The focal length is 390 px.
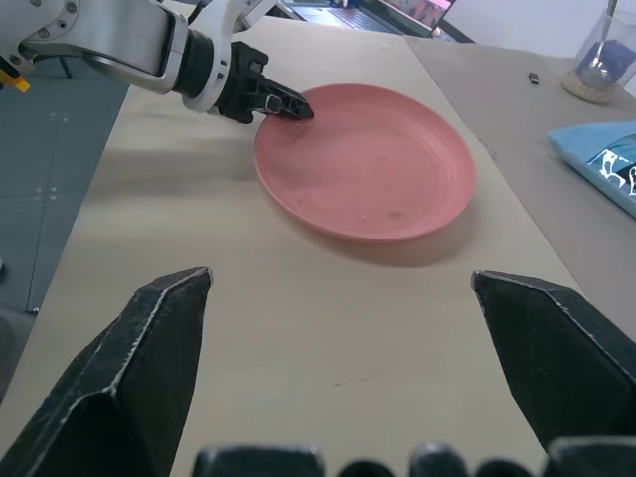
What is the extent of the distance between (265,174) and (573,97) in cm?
56.4

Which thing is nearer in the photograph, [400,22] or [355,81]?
[355,81]

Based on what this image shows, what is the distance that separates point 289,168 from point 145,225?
0.131 meters

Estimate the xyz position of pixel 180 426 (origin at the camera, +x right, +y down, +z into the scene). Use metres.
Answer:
(-0.025, 0.035, 0.074)

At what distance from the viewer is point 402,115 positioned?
1.382 ft

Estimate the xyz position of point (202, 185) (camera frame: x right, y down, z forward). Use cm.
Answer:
(-9.2, -4.4, 32.0)

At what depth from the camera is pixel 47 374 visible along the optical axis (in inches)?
8.13

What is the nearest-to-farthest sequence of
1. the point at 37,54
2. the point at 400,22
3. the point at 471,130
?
the point at 37,54 < the point at 471,130 < the point at 400,22

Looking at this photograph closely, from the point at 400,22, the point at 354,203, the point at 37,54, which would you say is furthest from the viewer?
the point at 400,22

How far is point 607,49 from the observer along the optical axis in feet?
1.843

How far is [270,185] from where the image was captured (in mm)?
317

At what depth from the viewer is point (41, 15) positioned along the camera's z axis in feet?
0.734

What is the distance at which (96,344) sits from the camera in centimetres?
6.4

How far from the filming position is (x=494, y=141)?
0.469m

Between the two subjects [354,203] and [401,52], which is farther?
[401,52]

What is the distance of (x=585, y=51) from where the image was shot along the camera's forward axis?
0.583 m

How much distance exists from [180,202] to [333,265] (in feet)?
0.419

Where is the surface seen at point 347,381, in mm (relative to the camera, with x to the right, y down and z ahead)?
(19, 81, 225)

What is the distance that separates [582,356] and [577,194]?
432 millimetres

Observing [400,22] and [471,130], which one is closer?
[471,130]

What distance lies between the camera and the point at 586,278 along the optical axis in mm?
327

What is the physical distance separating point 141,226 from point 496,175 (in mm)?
349

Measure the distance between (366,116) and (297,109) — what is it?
9.8 cm
